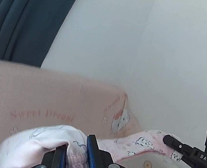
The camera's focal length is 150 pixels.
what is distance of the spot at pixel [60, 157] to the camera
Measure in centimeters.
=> approximately 8.4 cm
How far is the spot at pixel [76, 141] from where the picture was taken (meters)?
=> approximately 0.104 m
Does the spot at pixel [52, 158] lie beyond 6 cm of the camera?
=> yes
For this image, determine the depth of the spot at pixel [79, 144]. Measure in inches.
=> approximately 4.1 in
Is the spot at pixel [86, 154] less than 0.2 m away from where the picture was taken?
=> yes
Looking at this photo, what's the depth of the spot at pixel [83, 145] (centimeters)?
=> approximately 10.5 cm
